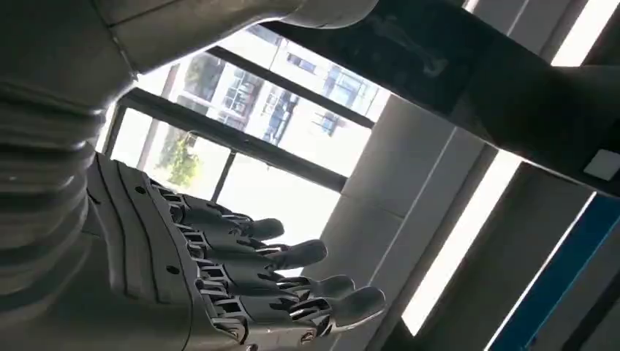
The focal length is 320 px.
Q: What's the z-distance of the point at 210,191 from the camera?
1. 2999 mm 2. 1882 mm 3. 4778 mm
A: 1
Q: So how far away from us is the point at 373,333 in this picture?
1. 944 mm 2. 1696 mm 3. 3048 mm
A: 3
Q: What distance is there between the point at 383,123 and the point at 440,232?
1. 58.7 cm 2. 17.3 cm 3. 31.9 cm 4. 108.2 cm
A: 4
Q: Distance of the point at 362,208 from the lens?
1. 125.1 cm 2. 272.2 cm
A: 2
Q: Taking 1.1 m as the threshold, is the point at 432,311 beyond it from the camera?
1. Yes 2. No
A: 1
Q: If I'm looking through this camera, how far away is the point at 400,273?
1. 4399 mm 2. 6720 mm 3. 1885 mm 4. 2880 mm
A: 4
